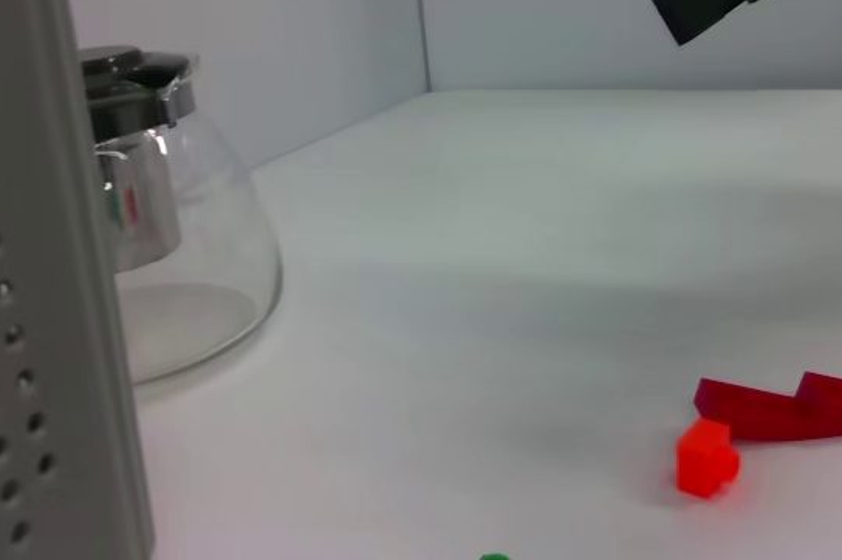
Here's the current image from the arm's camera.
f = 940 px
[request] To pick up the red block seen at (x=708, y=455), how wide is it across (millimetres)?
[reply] 18 millimetres.
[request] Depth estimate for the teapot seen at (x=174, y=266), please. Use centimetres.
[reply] 36.4 centimetres.
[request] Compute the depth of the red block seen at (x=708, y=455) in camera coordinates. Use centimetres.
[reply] 26.3 centimetres.
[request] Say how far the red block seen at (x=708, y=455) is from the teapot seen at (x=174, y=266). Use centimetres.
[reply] 20.9 centimetres.
